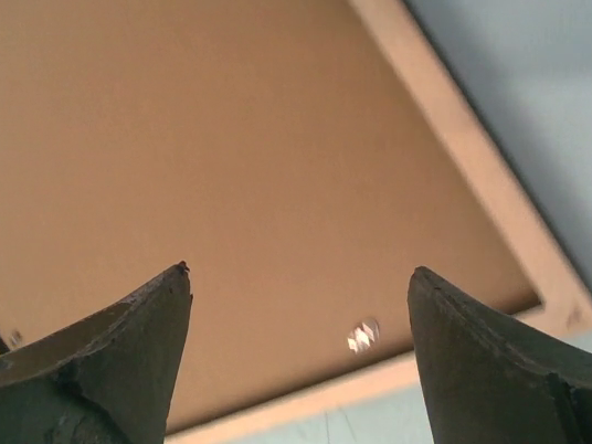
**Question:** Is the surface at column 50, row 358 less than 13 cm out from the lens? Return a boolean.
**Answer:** true

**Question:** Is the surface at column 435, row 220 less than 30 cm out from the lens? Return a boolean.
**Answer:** true

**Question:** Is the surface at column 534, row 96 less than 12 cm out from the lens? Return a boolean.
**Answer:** false

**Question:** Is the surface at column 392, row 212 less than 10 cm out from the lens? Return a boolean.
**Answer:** false

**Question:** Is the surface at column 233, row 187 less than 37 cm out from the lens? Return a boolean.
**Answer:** true

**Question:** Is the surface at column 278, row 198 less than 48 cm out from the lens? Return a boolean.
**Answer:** true

